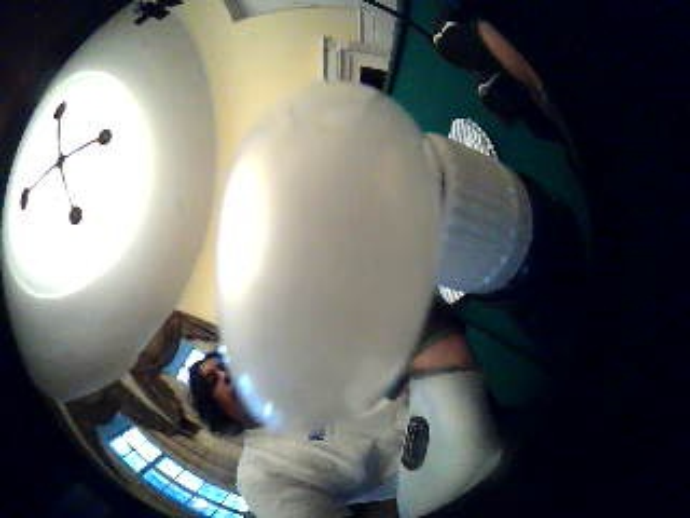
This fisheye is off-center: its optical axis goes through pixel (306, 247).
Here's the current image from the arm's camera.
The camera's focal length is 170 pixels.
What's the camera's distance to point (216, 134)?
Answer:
Approx. 322 centimeters.
